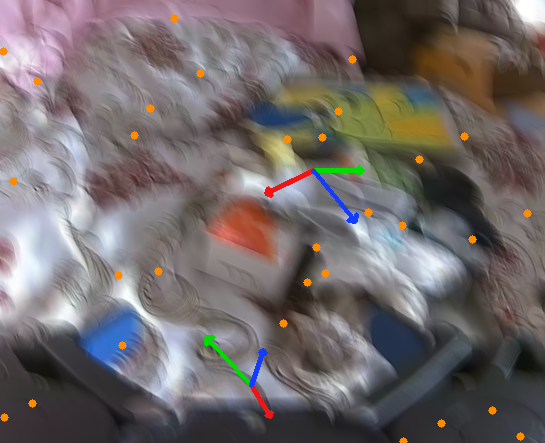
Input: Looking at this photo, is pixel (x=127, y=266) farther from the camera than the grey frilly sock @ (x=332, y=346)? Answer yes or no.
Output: Yes.
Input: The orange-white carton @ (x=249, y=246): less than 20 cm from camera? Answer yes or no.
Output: No.
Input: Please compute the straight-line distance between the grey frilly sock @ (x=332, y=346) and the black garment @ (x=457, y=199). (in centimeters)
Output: 23.0 cm.
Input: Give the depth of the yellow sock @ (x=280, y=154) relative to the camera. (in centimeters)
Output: 34.7 cm.
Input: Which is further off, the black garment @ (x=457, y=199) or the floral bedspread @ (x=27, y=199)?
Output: The black garment.
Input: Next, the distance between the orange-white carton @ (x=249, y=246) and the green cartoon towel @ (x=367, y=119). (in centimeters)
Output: 45.0 cm.
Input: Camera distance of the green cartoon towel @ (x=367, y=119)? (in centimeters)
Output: 58.1 cm.
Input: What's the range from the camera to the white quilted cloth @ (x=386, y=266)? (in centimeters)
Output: 23.9 cm.
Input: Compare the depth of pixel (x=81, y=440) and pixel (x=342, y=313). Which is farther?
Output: Pixel (x=342, y=313).
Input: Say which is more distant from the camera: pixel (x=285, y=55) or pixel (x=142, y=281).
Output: Pixel (x=285, y=55).
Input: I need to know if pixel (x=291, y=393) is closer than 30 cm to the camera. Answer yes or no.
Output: Yes.
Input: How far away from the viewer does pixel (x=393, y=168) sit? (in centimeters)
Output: 36.2 cm.
